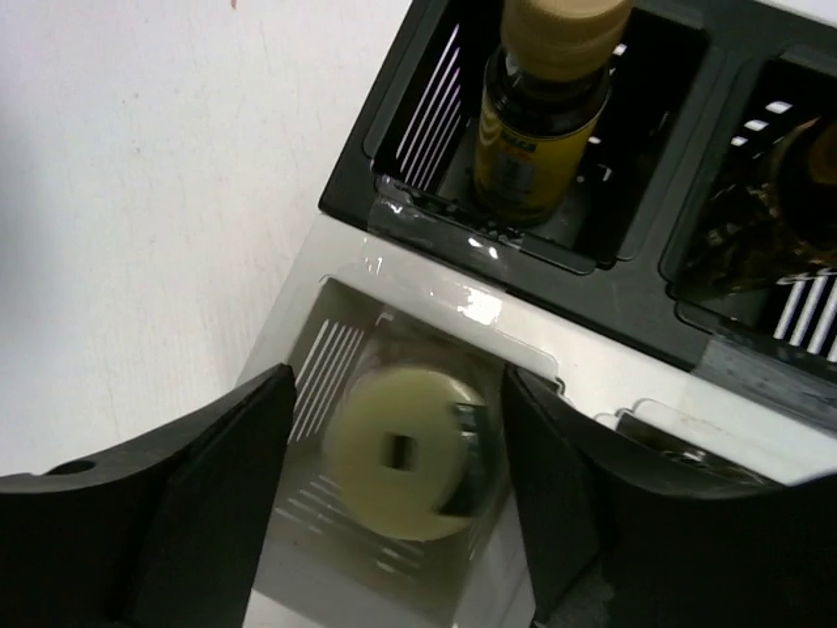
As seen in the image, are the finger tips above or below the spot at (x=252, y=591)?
The finger tips appear above the spot at (x=252, y=591) in the image.
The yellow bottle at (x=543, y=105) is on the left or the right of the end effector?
Pretty sure it's right.
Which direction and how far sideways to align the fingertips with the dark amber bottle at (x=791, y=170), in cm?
Should be 10.1 centimetres right.
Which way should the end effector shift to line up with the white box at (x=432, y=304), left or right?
From what I can see, right.
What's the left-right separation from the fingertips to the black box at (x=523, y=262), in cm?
Estimate: 3.6 centimetres right.
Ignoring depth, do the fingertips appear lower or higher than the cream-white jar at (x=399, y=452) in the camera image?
The fingertips are higher in the camera image.
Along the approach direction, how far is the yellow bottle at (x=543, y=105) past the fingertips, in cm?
That'd be 5.4 centimetres.
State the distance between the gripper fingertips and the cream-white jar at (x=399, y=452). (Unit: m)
Around 0.021 metres to the cream-white jar at (x=399, y=452).
